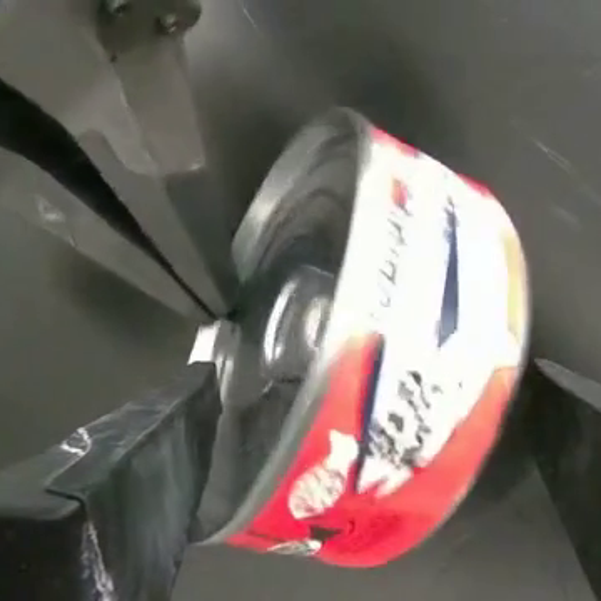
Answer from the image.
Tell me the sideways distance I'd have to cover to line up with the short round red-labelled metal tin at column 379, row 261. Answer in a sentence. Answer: The sideways correction needed to align the end effector with the short round red-labelled metal tin is 0.3 centimeters left.
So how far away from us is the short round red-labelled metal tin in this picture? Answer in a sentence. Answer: The camera sees the short round red-labelled metal tin at a depth of 8.8 centimeters.
